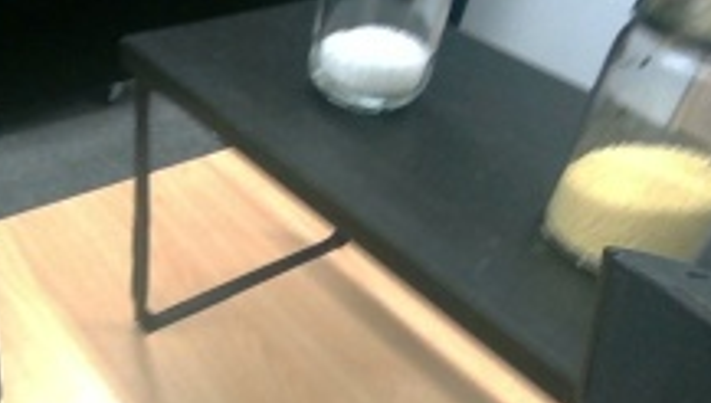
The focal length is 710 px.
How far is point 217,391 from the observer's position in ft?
1.758

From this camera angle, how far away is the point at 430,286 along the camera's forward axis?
0.929 ft

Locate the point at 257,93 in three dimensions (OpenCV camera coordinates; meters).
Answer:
(-0.054, -0.058, 0.384)

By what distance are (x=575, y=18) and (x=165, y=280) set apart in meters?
1.471

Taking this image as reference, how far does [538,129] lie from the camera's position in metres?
0.397

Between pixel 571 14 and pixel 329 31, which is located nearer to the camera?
pixel 329 31

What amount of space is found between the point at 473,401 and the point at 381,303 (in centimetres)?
11.9

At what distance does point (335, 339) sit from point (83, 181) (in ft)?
3.885

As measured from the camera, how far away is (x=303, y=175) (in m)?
0.325

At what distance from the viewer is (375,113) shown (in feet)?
1.247

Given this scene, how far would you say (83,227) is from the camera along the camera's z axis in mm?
666

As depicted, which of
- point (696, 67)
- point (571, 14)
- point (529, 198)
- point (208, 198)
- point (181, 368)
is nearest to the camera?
point (696, 67)

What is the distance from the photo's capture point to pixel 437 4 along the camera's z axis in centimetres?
34.9

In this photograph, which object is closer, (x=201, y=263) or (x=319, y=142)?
(x=319, y=142)

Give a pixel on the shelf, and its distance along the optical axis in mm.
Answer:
(450,188), 335 mm

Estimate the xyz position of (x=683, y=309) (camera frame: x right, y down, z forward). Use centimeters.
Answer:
(3.7, 1.3, 8.9)

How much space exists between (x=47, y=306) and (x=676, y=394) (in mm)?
571

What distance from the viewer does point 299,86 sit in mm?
396
